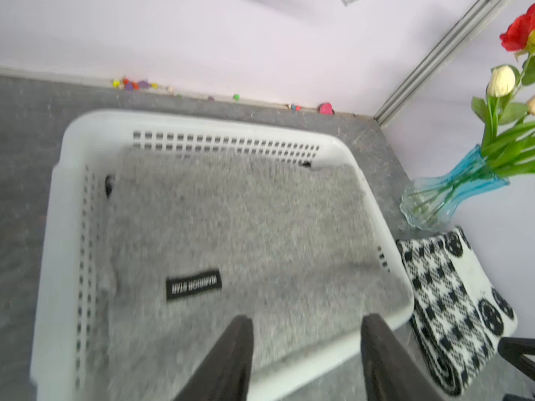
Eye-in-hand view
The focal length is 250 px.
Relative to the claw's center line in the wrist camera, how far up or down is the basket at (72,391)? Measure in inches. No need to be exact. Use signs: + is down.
3

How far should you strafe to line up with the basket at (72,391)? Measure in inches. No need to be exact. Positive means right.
-5

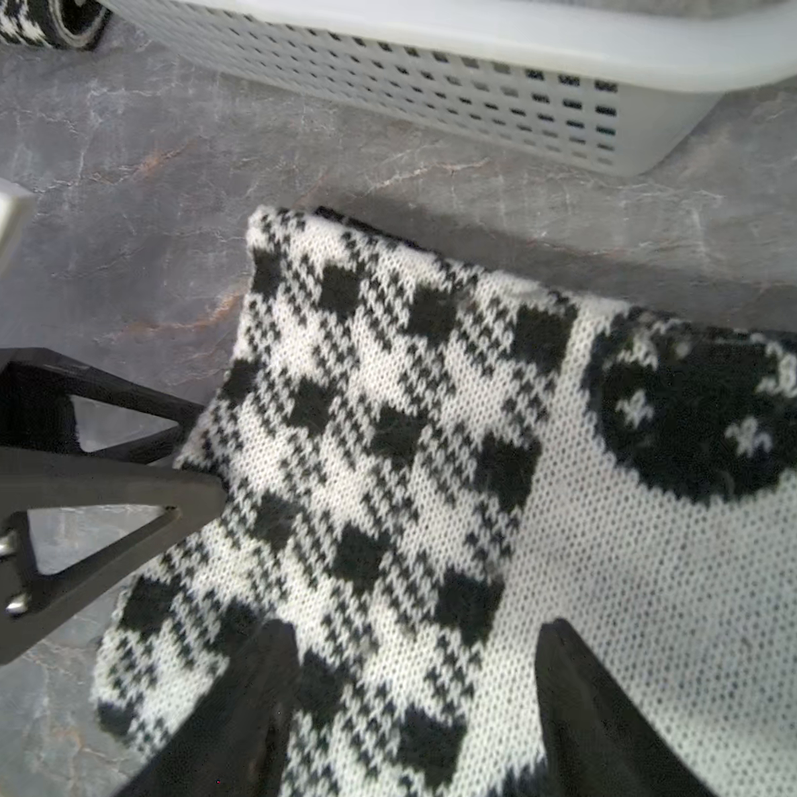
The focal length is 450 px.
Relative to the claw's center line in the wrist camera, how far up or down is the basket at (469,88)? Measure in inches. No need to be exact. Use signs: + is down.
-4

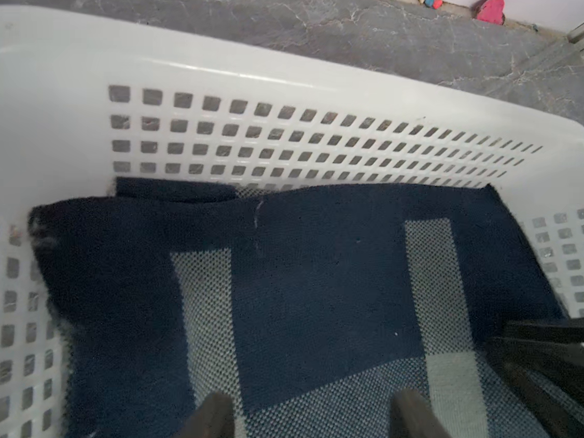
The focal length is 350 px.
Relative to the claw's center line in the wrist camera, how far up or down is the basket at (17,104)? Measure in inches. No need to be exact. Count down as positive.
-3

